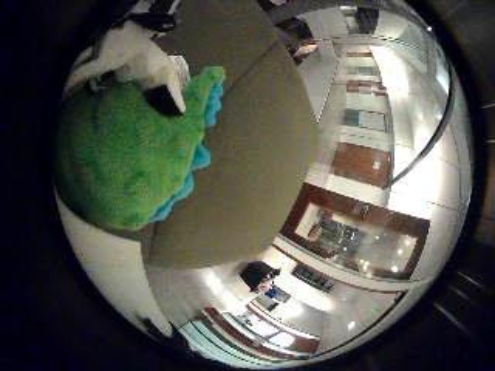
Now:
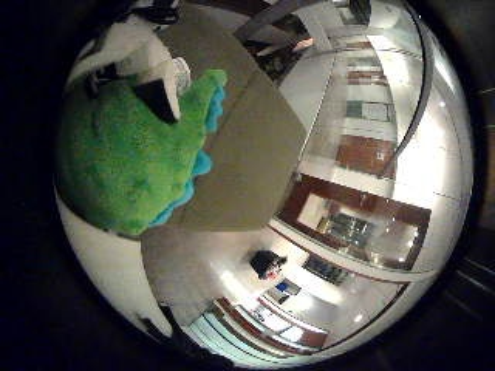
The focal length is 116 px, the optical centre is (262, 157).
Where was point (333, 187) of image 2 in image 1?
[327, 195]
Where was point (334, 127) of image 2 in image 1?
[332, 134]
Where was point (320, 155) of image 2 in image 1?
[318, 162]
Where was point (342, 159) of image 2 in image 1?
[338, 167]
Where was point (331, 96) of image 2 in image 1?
[332, 103]
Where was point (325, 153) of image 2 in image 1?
[322, 160]
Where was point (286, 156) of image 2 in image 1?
[295, 162]
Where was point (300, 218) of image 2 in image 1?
[292, 228]
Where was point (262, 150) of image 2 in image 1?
[271, 151]
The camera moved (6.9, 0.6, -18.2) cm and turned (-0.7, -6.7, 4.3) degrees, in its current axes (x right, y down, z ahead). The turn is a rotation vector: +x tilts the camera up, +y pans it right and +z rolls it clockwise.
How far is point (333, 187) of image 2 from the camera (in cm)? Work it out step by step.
Same point in image 1: (327, 195)
Lens distortion: too large to triangulate
Depth by eye ≈ 138.4 cm
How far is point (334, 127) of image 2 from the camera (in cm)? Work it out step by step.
Same point in image 1: (332, 134)
Lens distortion: too large to triangulate
Depth by eye ≈ 173.8 cm
